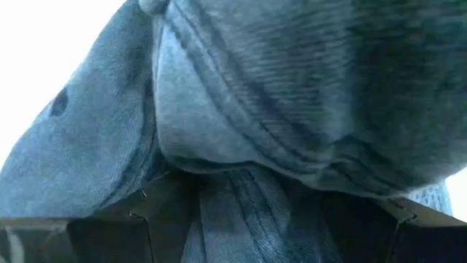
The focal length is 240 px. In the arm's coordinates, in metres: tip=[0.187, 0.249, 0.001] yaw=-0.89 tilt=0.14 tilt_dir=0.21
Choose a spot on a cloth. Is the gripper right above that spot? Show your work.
Cloth: pixel (244, 197)
Spot straight below the gripper: (257, 175)
Offset right in the picture ~ -0.008 m
Offset up in the picture ~ -0.002 m
Picture right, in the arm's axes = (cos(yaw), sin(yaw)) = (cos(-0.89), sin(-0.89)) = (0.629, -0.777)
Picture up, in the arm's axes = (-sin(yaw), cos(yaw)) = (0.777, 0.629)
Move = offset right * picture right + offset up * picture up = -0.008 * (0.629, -0.777) + (-0.002) * (0.777, 0.629) = (-0.007, 0.005) m
New position = tip + move = (0.187, 0.249) + (-0.007, 0.005) = (0.180, 0.254) m
Length of the move = sqrt((-0.007)**2 + 0.005**2) = 0.009 m
Lined up (within 0.02 m)? 0.009 < 0.02, so yes
